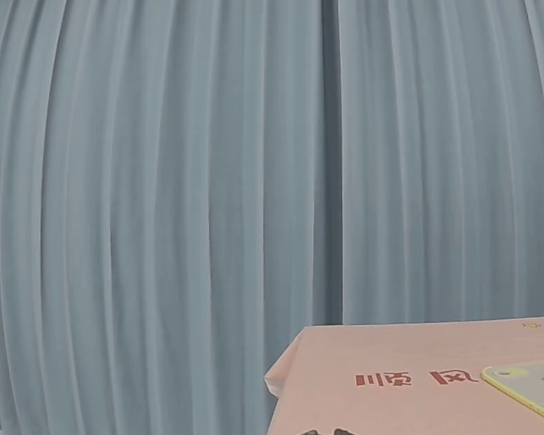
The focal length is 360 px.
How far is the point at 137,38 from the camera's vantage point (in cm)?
142.5

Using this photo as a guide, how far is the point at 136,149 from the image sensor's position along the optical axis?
138.7 cm

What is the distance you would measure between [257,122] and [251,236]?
1.307ft

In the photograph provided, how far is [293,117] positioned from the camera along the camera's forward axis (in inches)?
49.15

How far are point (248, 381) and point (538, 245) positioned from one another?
3.803 ft

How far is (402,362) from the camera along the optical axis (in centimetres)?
42.7

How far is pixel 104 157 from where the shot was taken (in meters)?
1.381

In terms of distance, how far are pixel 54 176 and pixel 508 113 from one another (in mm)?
1808

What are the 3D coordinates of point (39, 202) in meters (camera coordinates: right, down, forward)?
(-0.986, -0.078, 1.397)

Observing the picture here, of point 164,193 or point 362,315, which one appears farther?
point 164,193

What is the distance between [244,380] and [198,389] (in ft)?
0.596

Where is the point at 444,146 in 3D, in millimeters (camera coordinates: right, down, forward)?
(609, -265, 1179)

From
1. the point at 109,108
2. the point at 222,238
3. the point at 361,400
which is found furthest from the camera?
the point at 109,108

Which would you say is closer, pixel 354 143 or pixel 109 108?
pixel 354 143

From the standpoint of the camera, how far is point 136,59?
1415mm

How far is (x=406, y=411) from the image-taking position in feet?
0.935

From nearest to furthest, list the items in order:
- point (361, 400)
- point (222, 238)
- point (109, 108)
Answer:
point (361, 400)
point (222, 238)
point (109, 108)

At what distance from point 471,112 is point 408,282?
674mm

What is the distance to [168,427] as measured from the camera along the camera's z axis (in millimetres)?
1242

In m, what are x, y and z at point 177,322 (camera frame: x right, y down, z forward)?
(-0.358, 0.387, 1.292)

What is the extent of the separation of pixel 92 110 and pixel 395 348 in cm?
146.8

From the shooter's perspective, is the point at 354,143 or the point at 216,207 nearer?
the point at 354,143

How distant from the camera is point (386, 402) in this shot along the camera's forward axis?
1.011ft
